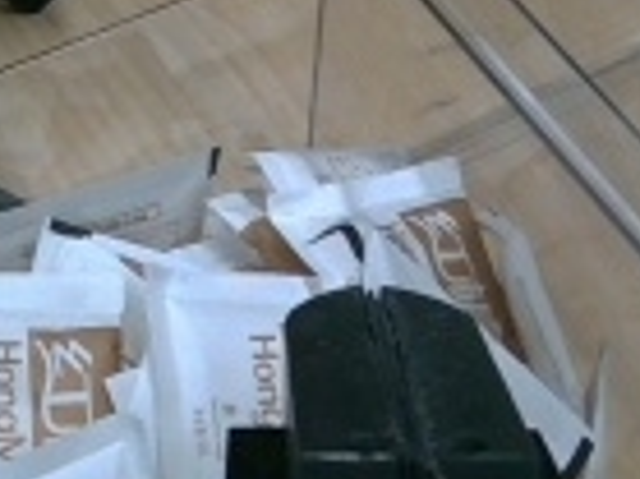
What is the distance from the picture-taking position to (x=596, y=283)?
0.19m

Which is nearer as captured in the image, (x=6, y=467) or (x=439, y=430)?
(x=439, y=430)

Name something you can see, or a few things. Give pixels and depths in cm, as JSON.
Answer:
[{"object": "sachets", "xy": [2, 426], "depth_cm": 18.8}]

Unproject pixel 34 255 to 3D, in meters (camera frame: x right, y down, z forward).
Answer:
(-0.063, 0.004, 0.218)

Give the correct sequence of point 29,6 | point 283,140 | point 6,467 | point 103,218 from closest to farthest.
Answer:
1. point 6,467
2. point 103,218
3. point 283,140
4. point 29,6

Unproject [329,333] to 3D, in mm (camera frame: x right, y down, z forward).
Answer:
(1, 11, 112)

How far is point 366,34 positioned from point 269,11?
43mm

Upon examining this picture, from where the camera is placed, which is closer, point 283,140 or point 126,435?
point 126,435

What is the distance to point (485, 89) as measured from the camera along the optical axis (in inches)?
7.54

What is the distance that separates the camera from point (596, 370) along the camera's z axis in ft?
0.67

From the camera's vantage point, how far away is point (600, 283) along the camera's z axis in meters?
0.19

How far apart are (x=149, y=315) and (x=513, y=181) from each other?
77 mm

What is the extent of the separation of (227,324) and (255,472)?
112 millimetres

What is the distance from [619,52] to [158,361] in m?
0.21

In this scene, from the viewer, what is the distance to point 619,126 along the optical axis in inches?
7.27

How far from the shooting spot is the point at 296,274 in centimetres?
22.4

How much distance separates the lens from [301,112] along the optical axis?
0.934 ft

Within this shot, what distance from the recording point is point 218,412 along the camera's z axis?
19.4cm
